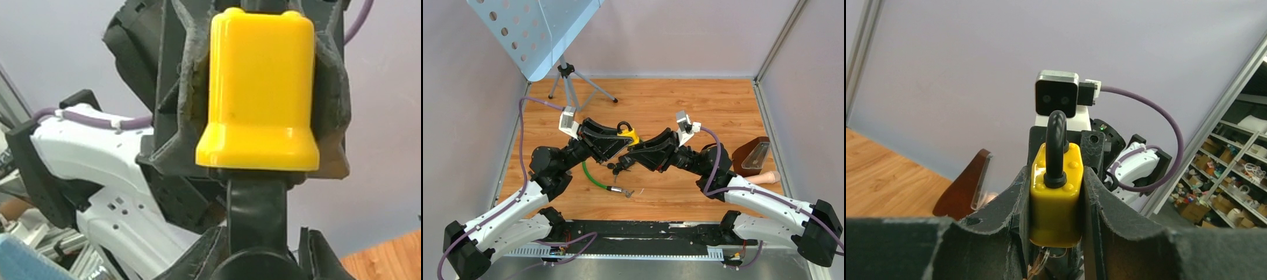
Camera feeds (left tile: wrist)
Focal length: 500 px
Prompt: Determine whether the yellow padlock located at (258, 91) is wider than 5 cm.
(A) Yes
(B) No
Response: B

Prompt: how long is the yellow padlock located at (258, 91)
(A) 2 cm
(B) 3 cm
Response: B

